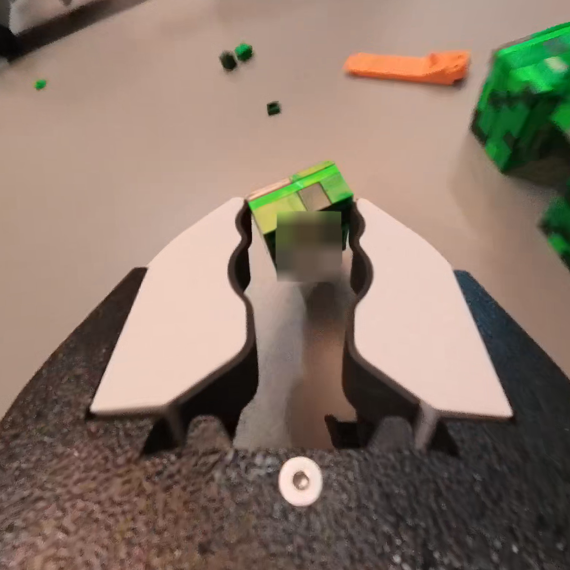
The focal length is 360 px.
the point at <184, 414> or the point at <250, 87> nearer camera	point at <184, 414>
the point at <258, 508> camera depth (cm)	5.2
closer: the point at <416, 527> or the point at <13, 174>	point at <416, 527>
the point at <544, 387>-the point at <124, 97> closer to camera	point at <544, 387>
